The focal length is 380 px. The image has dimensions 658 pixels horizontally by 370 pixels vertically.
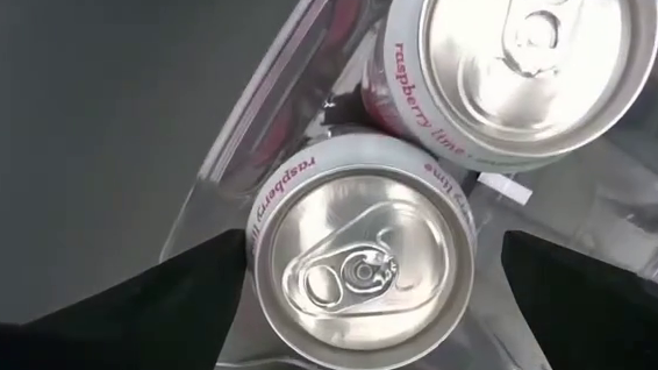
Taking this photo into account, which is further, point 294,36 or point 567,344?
point 294,36

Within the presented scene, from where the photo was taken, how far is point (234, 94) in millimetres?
201

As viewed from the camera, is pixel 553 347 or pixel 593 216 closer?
pixel 553 347

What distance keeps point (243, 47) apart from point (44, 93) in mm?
108

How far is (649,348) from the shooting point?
6.1cm

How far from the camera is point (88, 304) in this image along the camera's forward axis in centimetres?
6.5

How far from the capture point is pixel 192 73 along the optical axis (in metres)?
0.20

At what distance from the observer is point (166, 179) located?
211 millimetres

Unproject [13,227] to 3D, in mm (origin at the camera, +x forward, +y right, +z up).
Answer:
(218, -176, -24)

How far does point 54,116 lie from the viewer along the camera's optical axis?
20.7 centimetres

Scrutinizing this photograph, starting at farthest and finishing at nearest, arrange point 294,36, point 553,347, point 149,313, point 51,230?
point 51,230
point 294,36
point 553,347
point 149,313

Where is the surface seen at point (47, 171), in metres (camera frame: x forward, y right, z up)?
(0.212, -0.154, 0.007)

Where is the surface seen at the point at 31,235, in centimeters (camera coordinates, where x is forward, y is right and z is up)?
(21.9, -16.7, -2.8)

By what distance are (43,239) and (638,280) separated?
267 mm

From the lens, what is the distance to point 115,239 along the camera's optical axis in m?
0.22

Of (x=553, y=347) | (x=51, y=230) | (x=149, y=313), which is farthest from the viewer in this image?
(x=51, y=230)

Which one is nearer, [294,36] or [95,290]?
[294,36]

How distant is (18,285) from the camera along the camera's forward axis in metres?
0.23

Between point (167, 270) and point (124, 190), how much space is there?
0.517 feet

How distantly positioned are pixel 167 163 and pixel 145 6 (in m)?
0.08

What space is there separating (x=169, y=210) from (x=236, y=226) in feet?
0.13

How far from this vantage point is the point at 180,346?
0.237 ft

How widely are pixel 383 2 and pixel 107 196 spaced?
0.18m
